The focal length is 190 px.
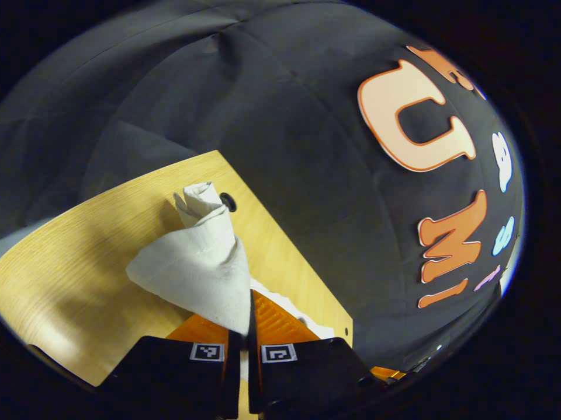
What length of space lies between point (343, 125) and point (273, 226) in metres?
0.362

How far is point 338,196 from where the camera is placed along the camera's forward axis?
47.1 cm

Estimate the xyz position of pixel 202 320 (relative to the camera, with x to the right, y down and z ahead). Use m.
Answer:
(-0.042, 0.074, 0.084)

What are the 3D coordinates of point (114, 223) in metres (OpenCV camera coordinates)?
(-0.206, 0.018, 0.166)

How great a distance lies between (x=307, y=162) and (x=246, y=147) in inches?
6.09

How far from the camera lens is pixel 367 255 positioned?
564 mm

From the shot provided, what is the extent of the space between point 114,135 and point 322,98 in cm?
47.5

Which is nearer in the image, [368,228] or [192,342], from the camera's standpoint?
[192,342]

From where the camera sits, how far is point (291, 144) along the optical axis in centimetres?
42.0

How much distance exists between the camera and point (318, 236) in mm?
550

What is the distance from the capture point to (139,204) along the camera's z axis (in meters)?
0.216

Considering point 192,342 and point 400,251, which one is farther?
point 400,251

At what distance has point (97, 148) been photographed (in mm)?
244

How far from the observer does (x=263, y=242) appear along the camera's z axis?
46.1 cm

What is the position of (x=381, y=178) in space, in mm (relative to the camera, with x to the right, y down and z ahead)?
(267, -91, 434)

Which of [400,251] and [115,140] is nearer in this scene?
[115,140]

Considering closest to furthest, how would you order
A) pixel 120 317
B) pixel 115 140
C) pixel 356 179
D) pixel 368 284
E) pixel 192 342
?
1. pixel 192 342
2. pixel 120 317
3. pixel 115 140
4. pixel 356 179
5. pixel 368 284

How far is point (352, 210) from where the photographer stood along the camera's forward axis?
487 mm

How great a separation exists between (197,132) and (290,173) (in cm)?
25.4

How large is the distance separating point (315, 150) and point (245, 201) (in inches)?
9.05

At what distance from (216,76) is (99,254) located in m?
0.397

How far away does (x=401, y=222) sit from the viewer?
1.634 ft

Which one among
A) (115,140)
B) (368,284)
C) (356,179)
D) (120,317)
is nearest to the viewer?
(120,317)
